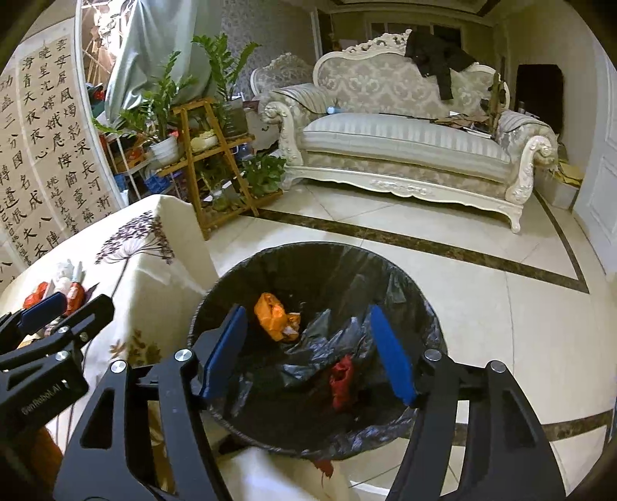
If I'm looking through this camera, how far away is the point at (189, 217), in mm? 472
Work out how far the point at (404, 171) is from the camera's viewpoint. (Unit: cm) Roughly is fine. 126
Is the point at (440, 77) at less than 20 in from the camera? no
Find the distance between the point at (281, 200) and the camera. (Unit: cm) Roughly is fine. 157
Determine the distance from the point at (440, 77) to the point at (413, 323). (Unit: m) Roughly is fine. 1.84
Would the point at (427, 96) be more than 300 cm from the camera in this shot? no
